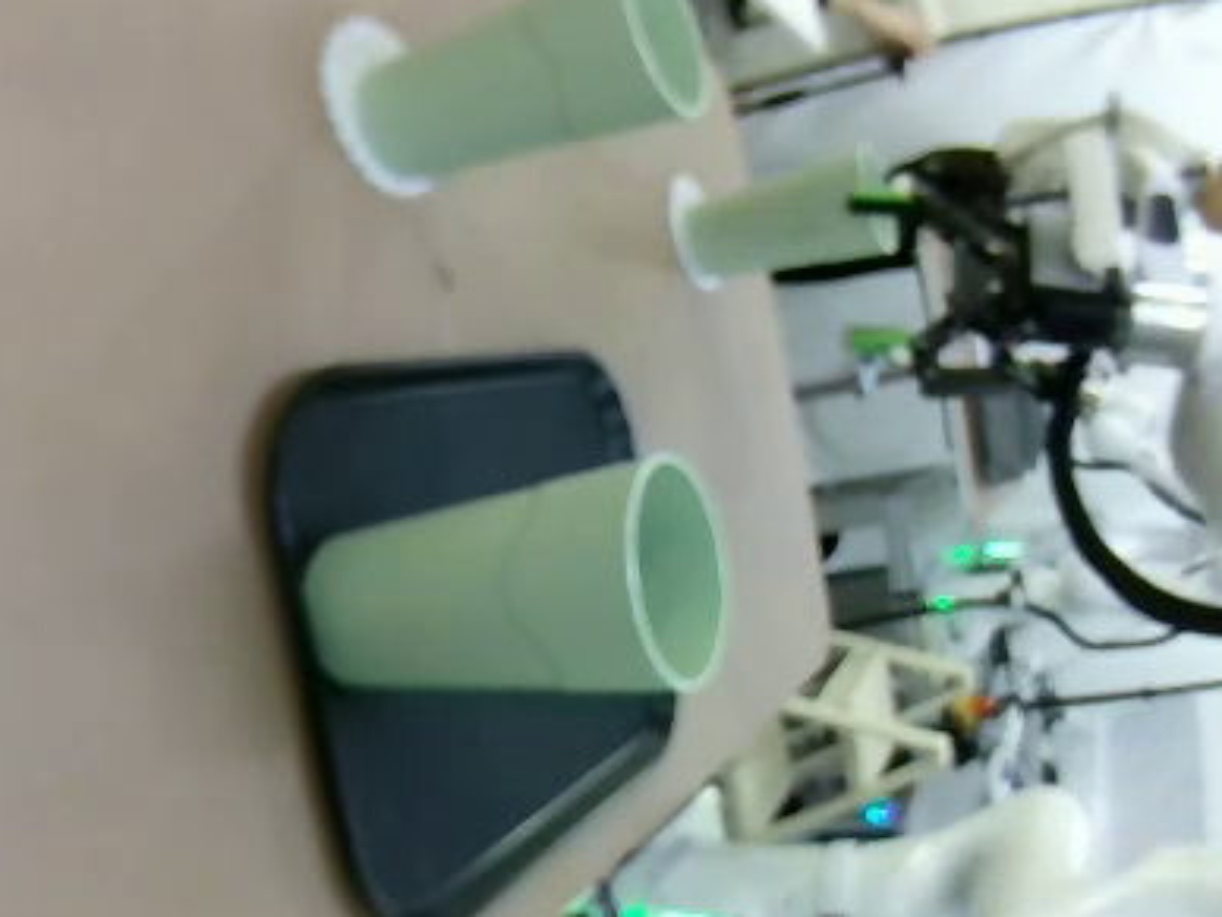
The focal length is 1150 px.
What's the minimum gripper opening that fits around the mint-green cup seen at x=574, y=584 in cm? Digits only.
=> 7.2
Give me the depth of the mint-green cup seen at x=574, y=584. Use cm. Digits only.
=> 39.3
Roughly how long would you say the mint-green cup seen at x=574, y=584 is in cm? Digits only.
=> 17.1
